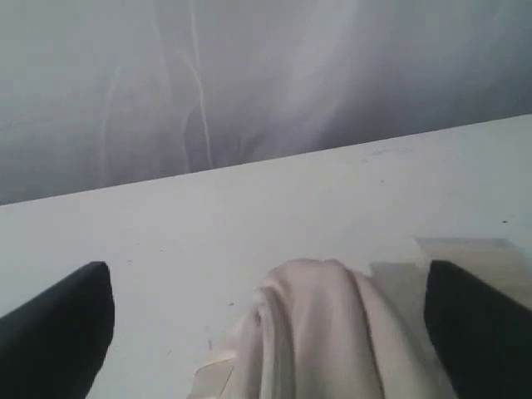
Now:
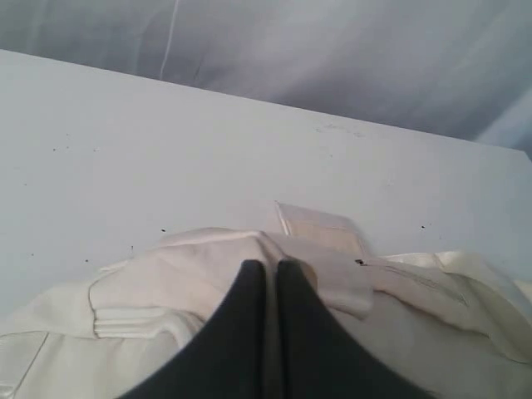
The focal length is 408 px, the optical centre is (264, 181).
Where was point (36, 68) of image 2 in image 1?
[108, 192]
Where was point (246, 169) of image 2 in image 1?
[300, 220]
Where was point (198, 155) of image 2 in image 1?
[253, 221]
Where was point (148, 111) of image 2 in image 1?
[202, 196]
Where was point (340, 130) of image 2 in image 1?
[388, 153]
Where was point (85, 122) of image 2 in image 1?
[153, 223]
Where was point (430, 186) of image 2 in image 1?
[504, 178]
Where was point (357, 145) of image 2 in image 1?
[409, 162]
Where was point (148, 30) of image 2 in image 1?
[187, 129]
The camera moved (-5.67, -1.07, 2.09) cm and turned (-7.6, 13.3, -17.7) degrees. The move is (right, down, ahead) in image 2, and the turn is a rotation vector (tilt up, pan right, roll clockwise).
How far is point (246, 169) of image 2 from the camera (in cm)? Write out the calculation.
Match in image 1: (300, 220)
Lens distortion: small
Without the rotation = (300, 220) rotated by (7.6, -13.3, 17.7) degrees = (201, 161)
Shift in x = 201 − 246 = -45 px
Pixels from centre = 201 − 264 = -63 px
Depth = (focal length × move right − pixels from centre × move ahead) ÷ shift = (408 × (-5.67) − (-63) × 2.09) ÷ (-45) = (-2313.36 − (-131.67)) ÷ (-45) = -2181.69 ÷ (-45) = 48.5 cm
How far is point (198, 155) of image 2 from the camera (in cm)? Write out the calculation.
Match in image 1: (253, 221)
Lens distortion: small
Without the rotation = (253, 221) rotated by (7.6, -13.3, 17.7) degrees = (154, 147)
Shift in x = 154 − 198 = -44 px
Pixels from centre = 154 − 264 = -110 px
Depth = (focal length × move right − pixels from centre × move ahead) ÷ shift = (408 × (-5.67) − (-110) × 2.09) ÷ (-44) = (-2313.36 − (-229.9)) ÷ (-44) = -2083.46 ÷ (-44) = 47.4 cm
